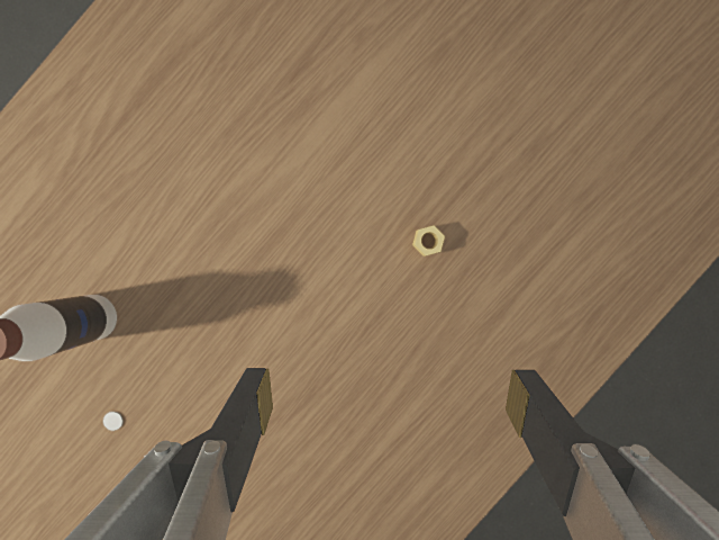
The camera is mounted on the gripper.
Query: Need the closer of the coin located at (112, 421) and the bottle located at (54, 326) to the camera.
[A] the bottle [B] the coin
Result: A
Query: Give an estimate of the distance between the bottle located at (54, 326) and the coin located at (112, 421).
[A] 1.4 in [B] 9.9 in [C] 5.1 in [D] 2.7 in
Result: C
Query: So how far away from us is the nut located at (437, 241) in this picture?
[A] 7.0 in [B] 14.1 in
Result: B
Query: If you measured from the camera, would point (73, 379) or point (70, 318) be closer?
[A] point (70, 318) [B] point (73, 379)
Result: A
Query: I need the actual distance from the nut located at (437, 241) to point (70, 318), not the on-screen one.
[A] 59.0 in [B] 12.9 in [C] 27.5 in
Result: B
